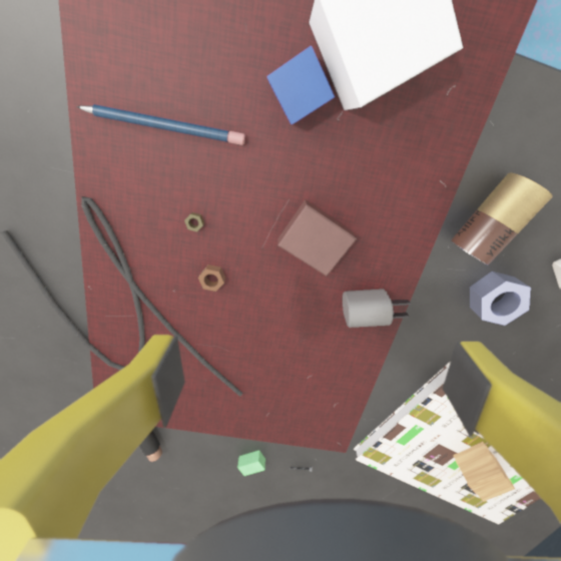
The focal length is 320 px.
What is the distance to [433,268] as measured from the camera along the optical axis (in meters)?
0.282

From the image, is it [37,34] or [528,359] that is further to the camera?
[528,359]

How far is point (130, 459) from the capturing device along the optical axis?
0.400 meters

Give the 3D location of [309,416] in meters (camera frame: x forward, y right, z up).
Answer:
(0.363, 0.032, -0.153)

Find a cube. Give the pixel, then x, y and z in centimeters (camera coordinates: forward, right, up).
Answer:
(301,85), at (19.6, 1.3, 11.9)

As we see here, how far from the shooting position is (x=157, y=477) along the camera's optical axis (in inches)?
16.37

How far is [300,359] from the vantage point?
327 millimetres

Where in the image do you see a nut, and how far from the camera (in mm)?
[209,284], 285 mm

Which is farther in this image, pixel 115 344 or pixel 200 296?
pixel 115 344

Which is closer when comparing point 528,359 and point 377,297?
point 377,297

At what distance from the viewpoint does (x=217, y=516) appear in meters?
0.453

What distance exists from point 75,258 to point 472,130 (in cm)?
33.4

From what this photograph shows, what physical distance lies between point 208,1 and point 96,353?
12.11 inches

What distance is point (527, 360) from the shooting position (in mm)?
325

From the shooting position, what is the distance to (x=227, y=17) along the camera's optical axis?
0.206 meters

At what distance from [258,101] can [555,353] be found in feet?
1.191

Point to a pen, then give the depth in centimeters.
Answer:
(164,123), 22.7 centimeters

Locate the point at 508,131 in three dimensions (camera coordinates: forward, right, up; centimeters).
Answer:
(23.4, 16.5, 10.8)

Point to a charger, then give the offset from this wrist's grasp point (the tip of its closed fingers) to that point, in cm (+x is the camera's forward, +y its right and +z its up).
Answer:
(371,308), offset (13.4, 6.1, 1.0)

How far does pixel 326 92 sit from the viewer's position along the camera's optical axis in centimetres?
19.8

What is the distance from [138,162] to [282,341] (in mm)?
199

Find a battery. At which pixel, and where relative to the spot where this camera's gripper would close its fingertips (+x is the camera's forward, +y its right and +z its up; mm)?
(501, 216), offset (102, 145, 78)

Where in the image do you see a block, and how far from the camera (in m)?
(316, 238), 0.249 m
